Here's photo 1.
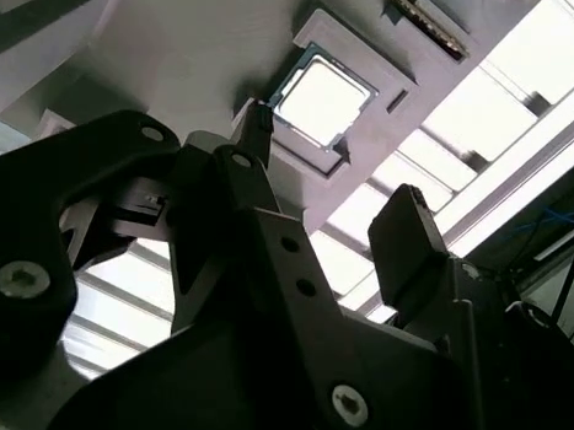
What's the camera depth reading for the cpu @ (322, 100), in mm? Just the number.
212
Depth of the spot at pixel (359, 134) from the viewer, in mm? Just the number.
235
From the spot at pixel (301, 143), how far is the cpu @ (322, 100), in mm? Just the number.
25
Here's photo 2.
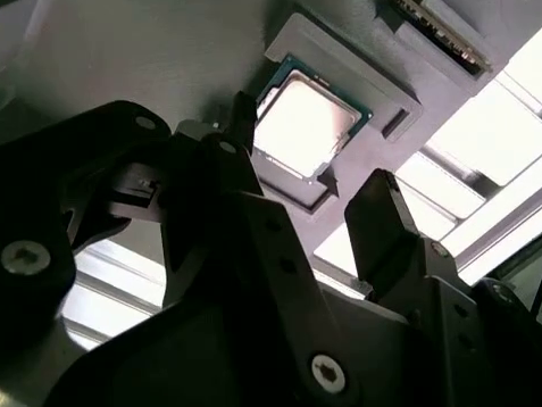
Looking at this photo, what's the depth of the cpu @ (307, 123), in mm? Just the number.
160
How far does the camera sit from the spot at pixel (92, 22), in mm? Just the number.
152
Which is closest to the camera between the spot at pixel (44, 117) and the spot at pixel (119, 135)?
spot at pixel (119, 135)
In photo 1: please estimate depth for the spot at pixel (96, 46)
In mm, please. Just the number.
214
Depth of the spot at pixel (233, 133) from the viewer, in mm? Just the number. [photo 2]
131
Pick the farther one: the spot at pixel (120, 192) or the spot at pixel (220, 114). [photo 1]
spot at pixel (220, 114)
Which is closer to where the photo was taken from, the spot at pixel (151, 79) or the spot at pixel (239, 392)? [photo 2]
spot at pixel (239, 392)
